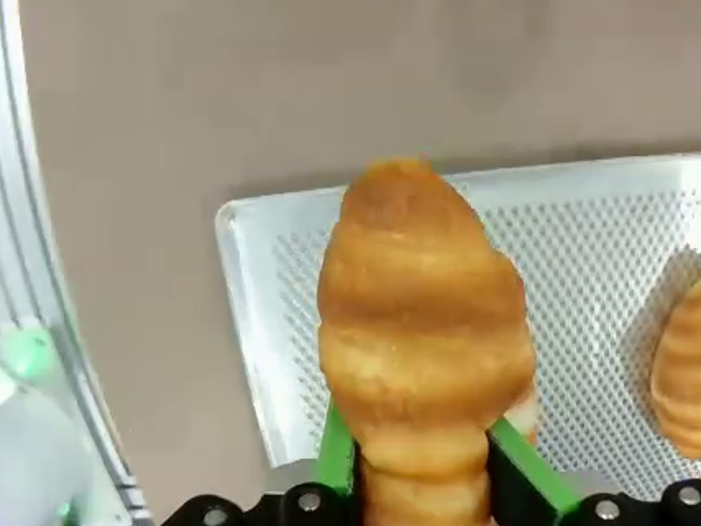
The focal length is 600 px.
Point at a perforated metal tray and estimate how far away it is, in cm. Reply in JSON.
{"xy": [606, 239], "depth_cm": 36.1}
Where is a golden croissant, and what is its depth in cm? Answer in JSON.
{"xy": [427, 354], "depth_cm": 11.1}
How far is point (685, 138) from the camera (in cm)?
34.6
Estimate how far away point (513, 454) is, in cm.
11.4
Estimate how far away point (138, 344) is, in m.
0.350
